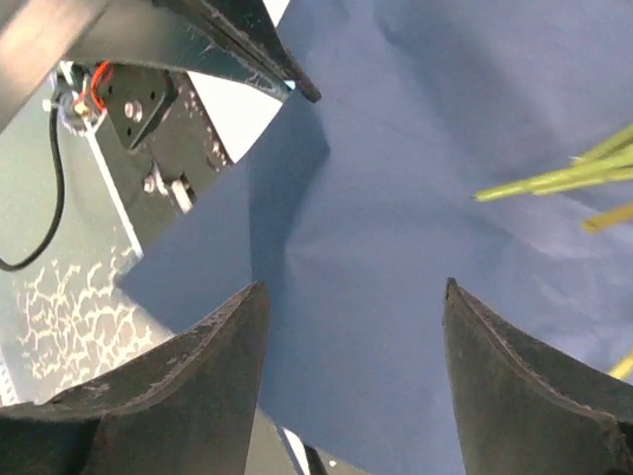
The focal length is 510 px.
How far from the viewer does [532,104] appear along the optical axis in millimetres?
206

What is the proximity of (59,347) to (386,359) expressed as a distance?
0.396 m

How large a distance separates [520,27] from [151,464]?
0.688 feet

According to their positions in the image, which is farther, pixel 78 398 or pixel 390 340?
pixel 390 340

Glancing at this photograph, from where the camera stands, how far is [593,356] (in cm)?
20.0

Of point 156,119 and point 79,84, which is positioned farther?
point 79,84

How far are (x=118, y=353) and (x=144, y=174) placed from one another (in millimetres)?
162

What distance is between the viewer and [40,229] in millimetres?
521

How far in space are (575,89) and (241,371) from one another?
0.169 metres

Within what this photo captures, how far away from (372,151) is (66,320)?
1.267ft

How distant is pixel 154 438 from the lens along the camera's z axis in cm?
6.9

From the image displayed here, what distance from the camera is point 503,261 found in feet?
0.727

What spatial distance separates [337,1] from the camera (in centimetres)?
26.5

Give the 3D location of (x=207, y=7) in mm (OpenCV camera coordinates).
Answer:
(-30, -64, 145)

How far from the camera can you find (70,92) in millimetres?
440

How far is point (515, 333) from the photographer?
10.3 cm

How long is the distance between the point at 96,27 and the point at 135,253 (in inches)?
12.07

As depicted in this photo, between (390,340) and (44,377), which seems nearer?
(390,340)

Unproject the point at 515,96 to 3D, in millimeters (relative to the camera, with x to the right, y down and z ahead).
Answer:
(85, -60, 210)

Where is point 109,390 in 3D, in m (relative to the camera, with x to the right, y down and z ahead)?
(-0.030, 0.022, 0.077)

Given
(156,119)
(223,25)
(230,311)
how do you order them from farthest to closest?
1. (156,119)
2. (223,25)
3. (230,311)

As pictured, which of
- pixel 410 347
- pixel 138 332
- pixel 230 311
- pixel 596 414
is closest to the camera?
pixel 596 414

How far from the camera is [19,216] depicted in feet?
1.806
